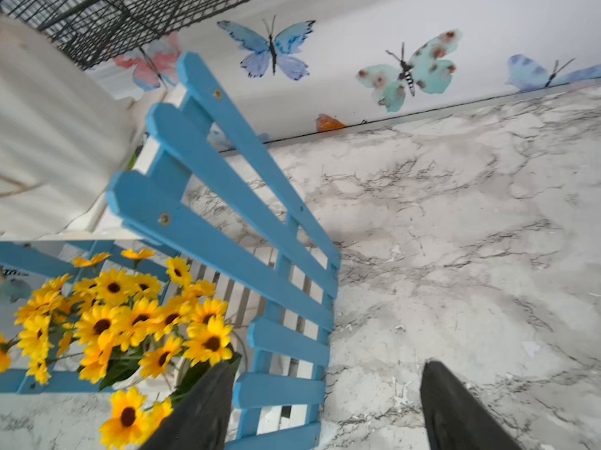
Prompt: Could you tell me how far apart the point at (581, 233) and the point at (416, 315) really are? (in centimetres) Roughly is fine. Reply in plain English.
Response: They're about 20 centimetres apart.

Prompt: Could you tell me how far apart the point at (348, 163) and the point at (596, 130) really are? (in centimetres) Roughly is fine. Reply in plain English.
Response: They're about 32 centimetres apart.

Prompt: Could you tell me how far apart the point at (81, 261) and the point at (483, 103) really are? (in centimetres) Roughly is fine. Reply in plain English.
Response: They're about 57 centimetres apart.

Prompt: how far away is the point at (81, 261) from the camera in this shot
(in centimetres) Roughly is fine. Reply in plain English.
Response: Estimated at 34 centimetres.

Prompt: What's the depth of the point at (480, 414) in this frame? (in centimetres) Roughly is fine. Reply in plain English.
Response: It's about 7 centimetres away.

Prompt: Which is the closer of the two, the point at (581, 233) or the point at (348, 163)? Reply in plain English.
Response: The nearer one is the point at (581, 233).

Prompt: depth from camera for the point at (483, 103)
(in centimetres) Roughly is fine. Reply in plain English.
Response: 41 centimetres, roughly.

